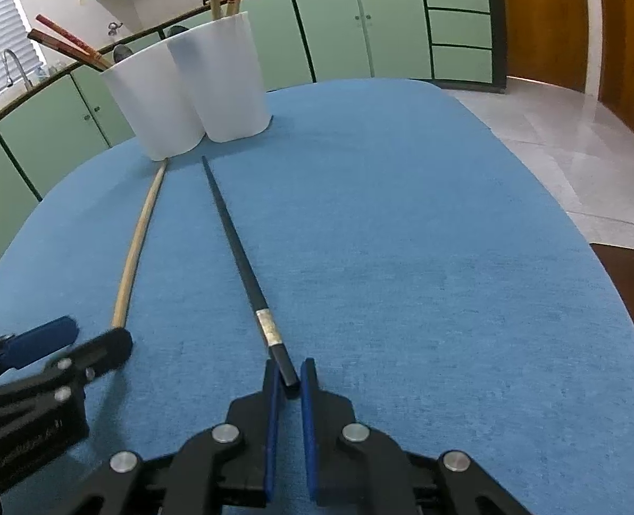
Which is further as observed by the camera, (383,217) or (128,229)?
(128,229)

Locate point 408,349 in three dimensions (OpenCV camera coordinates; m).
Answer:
(0.038, 0.037, 0.125)

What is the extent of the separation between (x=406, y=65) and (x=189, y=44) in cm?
183.5

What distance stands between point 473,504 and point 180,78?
1.117 ft

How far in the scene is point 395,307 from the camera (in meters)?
0.141

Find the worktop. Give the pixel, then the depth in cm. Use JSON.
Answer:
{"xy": [447, 262], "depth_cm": 15.3}

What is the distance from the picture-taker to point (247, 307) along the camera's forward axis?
15.5cm

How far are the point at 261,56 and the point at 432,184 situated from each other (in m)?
2.038

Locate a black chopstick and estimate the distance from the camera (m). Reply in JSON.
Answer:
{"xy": [240, 262], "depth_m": 0.172}

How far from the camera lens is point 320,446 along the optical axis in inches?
2.86

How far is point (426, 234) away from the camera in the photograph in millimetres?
168

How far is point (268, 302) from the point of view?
15.4 centimetres

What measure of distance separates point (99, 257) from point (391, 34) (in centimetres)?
192.9

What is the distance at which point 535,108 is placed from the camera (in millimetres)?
1431

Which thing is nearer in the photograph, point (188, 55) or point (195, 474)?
point (195, 474)

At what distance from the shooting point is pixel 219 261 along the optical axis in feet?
0.597

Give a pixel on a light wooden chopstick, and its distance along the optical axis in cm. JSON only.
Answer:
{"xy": [136, 246], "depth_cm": 20.6}

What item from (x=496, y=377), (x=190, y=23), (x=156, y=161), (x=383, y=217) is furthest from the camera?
(x=190, y=23)

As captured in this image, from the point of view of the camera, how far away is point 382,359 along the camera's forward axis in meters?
0.125

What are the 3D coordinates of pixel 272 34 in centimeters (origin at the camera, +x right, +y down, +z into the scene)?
(-23.6, -137.4, 164.4)
